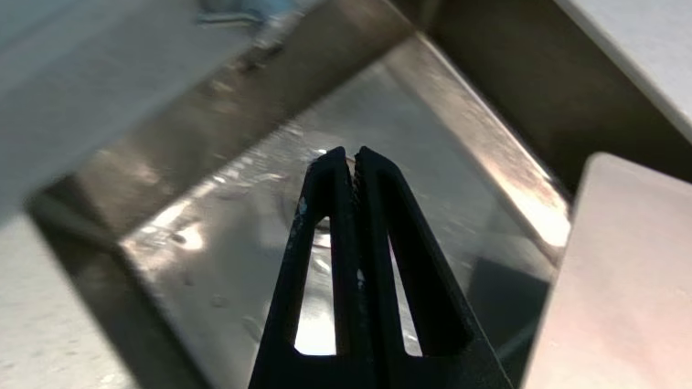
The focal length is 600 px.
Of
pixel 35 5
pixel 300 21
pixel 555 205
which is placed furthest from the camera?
pixel 555 205

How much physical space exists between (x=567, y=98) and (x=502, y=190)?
14.6 centimetres

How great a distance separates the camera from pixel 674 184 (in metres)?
0.546

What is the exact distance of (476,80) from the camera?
30.03 inches

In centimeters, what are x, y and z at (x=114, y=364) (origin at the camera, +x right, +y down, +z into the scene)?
(-18.8, 13.9, 46.9)

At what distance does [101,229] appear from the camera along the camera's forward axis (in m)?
0.645

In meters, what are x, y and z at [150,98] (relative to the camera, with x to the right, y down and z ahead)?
(-0.185, -0.091, 0.550)

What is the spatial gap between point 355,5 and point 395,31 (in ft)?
0.395

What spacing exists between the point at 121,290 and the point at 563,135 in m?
0.518

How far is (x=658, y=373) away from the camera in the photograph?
494 mm

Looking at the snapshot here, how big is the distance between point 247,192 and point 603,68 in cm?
41.7

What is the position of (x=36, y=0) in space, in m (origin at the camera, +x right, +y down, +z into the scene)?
(-0.263, -0.165, 0.484)

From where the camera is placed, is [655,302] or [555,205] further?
[555,205]

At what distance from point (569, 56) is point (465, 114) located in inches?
7.27

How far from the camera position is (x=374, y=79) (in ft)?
2.594

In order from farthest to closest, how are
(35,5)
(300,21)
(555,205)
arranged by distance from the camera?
(555,205) > (300,21) > (35,5)

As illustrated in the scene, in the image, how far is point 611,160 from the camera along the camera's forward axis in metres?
0.548

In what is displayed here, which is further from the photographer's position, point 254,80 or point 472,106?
point 472,106

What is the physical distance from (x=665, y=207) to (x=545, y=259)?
0.207 metres

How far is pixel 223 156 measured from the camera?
27.72 inches

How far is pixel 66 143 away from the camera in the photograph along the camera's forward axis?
0.528 meters

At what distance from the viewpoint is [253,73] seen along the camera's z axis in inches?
23.99
